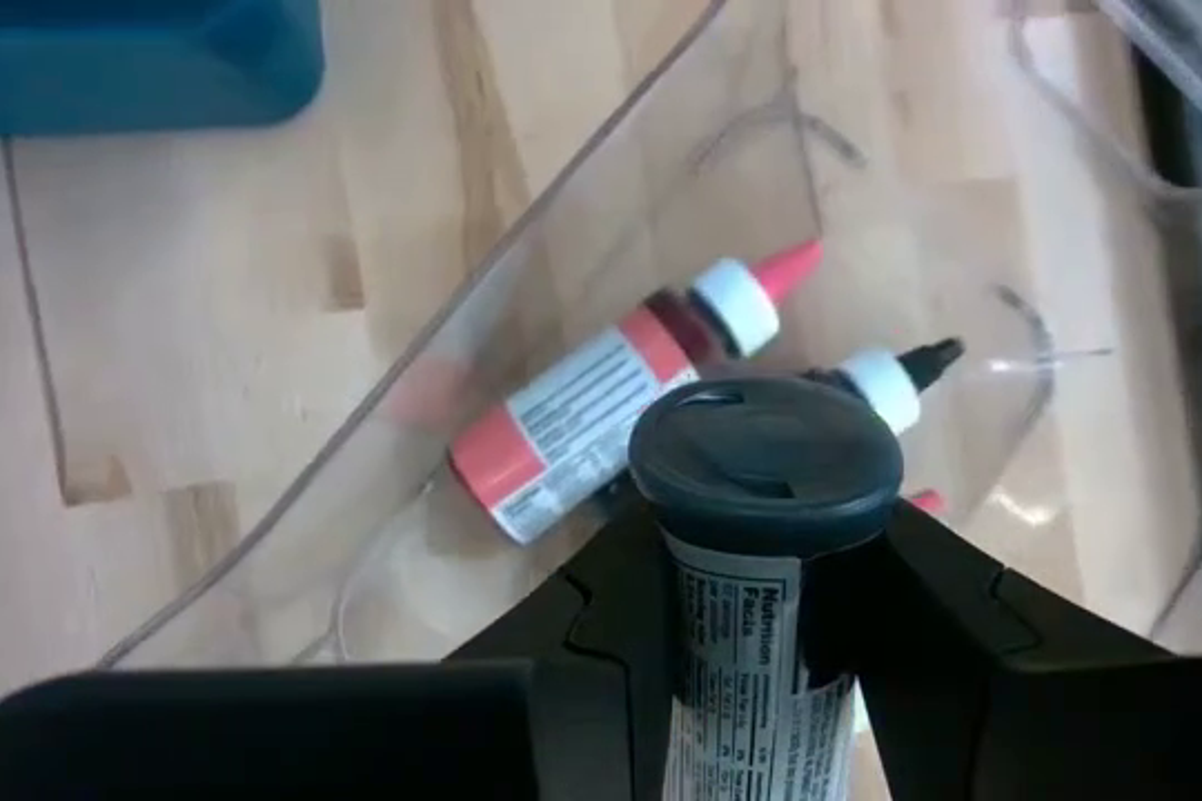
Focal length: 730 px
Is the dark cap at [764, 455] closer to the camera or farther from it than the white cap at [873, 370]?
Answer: closer
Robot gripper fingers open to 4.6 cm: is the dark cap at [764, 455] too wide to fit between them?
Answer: nope
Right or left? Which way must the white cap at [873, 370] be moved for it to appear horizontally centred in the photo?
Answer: left
